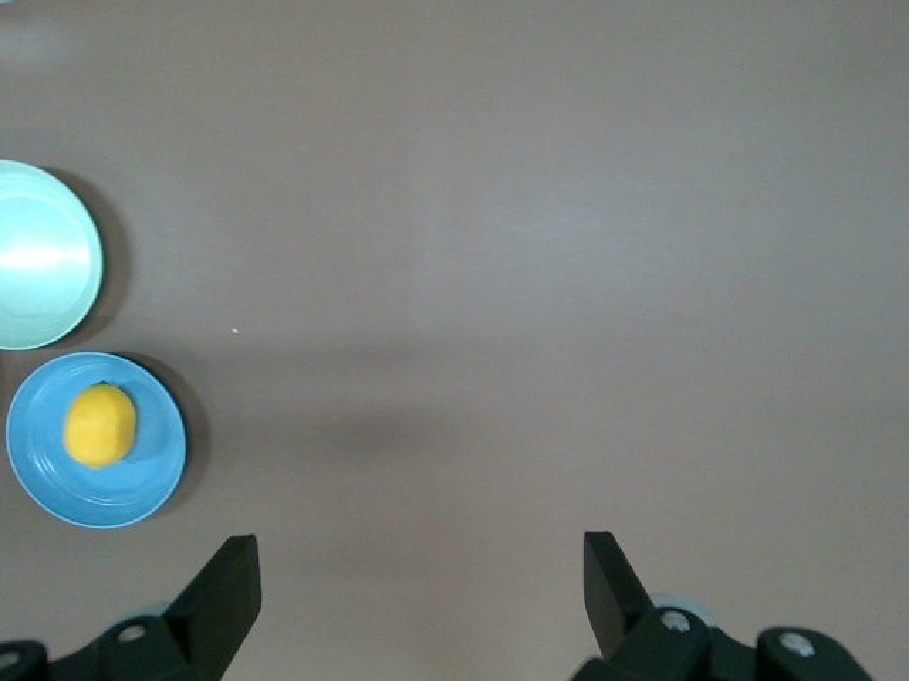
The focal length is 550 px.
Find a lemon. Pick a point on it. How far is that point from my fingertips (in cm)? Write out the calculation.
Where the fingertips would meet: pixel (421, 542), depth ≈ 16.4 cm
Lemon: pixel (101, 426), depth ≈ 55.9 cm
Forward = object depth - fingertip depth = 55.9 - 16.4 = 39.5 cm
Right of the fingertips ≈ -35.5 cm
Down from the fingertips ≈ 2.6 cm
Straight-line distance = √(forward² + right² + down²) = √(39.5² + (-35.5)² + 2.6²) = 53.2 cm
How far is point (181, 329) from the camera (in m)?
0.608
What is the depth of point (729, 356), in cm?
58.6
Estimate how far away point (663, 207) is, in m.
0.572
